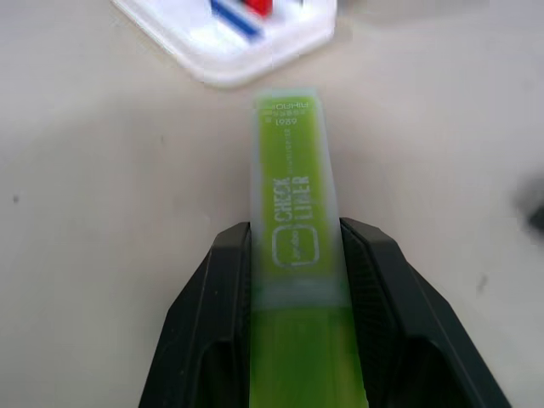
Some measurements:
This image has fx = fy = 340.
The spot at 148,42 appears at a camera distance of 7 inches.
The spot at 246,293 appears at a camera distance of 3 inches.
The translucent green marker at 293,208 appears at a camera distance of 4 inches.
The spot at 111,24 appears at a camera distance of 8 inches.
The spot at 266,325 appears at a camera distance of 3 inches.
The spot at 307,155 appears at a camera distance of 4 inches.
